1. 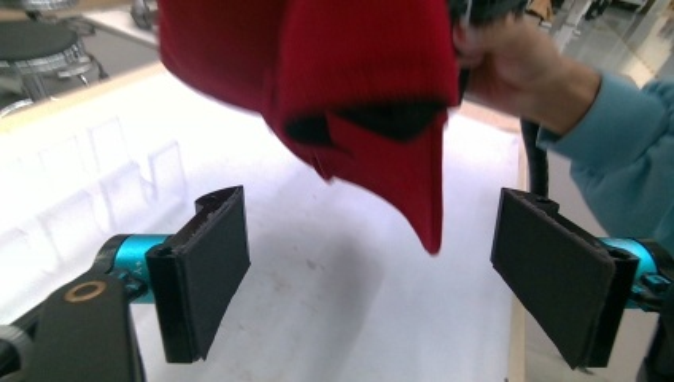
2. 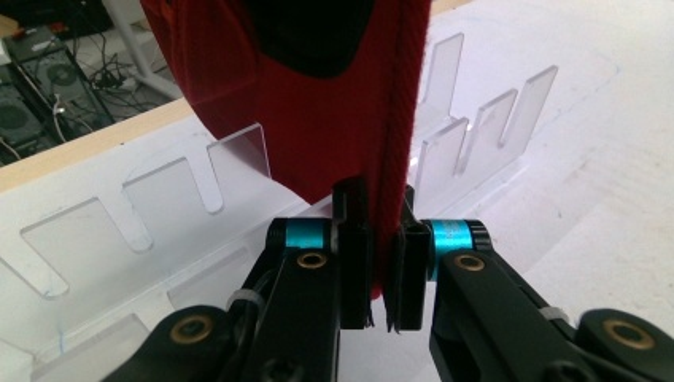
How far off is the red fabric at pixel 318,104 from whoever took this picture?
roughly 12.1 centimetres
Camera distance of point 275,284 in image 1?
roughly 26.8 centimetres
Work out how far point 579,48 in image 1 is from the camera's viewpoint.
roughly 323.0 centimetres
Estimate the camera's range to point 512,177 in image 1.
roughly 43.7 centimetres
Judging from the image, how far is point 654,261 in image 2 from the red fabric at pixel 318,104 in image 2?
roughly 19.5 centimetres
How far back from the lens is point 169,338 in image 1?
roughly 7.2 centimetres
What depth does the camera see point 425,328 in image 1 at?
roughly 25.9 centimetres
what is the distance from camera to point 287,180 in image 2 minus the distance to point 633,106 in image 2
roughly -8.7 centimetres
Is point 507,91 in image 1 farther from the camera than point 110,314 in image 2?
yes
